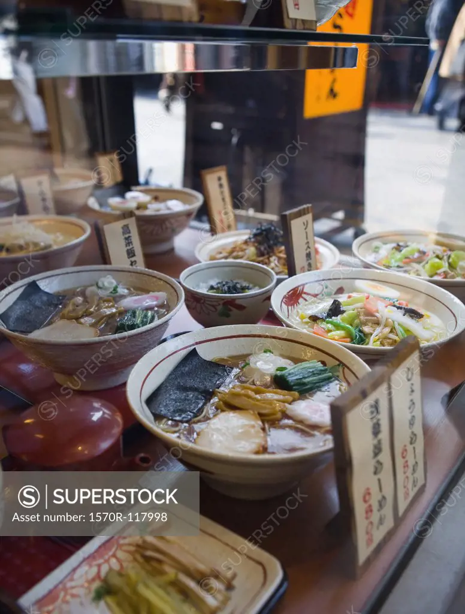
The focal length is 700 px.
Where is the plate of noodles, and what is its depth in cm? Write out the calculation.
Location: (261, 249)
Edges: (199, 244), (340, 255)
Apparent size = sqrt((340 - 199)^2 + (255 - 244)^2) = 141 px
True size: about 22.3 cm
Depth = focal length * true size / apparent size = 700 * 22.3 / 141 = 110.7 cm
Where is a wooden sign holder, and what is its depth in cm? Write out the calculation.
Location: (344, 451)
Edges: (352, 574), (398, 343)
Apparent size = sqrt((398 - 352)^2 + (574 - 343)^2) = 236 px
True size: about 17.6 cm
Depth = focal length * true size / apparent size = 700 * 17.6 / 236 = 52.2 cm
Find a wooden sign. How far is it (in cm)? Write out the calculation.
Location: (380, 451)
Edges: (358, 576), (401, 342)
Apparent size = sqrt((401 - 358)^2 + (576 - 342)^2) = 238 px
True size: about 18.6 cm
Depth = focal length * true size / apparent size = 700 * 18.6 / 238 = 54.7 cm
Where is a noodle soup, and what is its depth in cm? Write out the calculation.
Location: (263, 407)
Edges: (156, 426), (346, 388)
Apparent size = sqrt((346 - 156)^2 + (426 - 388)^2) = 194 px
True size: about 17.6 cm
Depth = focal length * true size / apparent size = 700 * 17.6 / 194 = 63.5 cm
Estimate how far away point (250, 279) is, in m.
0.946
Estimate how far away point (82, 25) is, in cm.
49.7
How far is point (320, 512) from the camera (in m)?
0.619
